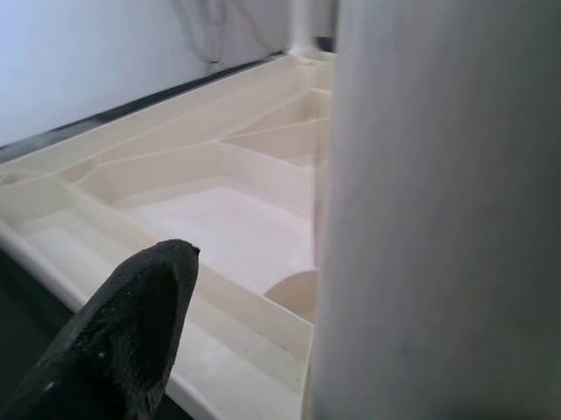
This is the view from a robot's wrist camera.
distance from camera to the spot at (116, 318)? -> 6.6 cm
I'd like the distance from the camera to the leg at (439, 220). -> 5.3 cm
The spot at (166, 339) and the spot at (116, 318): distance? -> 1.4 cm
depth of the spot at (396, 246) -> 6.3 cm
Would you say the spot at (424, 30) lies more than 2 cm from where the camera is? -> Yes
Guess how far the spot at (115, 364) is from the lens. -> 6.4 cm
